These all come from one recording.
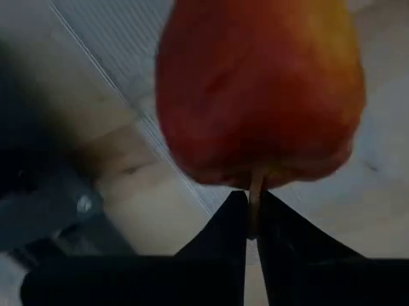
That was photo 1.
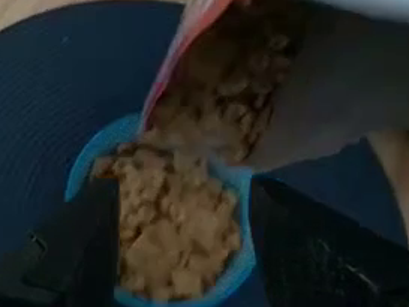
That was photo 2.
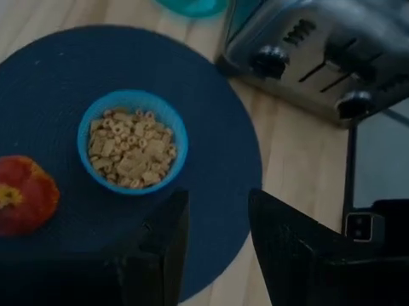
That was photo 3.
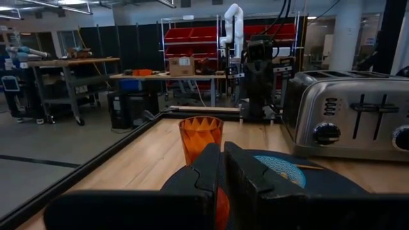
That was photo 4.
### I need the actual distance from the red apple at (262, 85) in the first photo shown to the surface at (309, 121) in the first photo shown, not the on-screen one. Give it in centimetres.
about 1.7 cm

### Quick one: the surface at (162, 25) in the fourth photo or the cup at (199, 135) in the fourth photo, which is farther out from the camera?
the surface at (162, 25) in the fourth photo

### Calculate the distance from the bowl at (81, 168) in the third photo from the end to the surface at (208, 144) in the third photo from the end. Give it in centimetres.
about 9.2 cm

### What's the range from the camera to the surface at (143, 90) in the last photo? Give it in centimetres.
about 320.2 cm

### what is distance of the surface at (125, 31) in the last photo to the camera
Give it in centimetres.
about 487.2 cm

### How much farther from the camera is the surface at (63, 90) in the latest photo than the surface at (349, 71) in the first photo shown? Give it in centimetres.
348.6 cm

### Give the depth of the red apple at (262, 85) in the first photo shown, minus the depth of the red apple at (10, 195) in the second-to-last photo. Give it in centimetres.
-15.5 cm

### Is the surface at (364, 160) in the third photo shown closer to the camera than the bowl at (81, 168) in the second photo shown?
no

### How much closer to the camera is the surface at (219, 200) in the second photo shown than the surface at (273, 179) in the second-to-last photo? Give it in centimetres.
11.1 cm

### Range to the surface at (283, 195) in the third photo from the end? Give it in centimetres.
about 9.6 cm

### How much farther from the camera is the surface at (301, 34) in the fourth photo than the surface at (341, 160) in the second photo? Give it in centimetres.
437.0 cm

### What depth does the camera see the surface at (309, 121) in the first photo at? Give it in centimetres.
about 7.6 cm

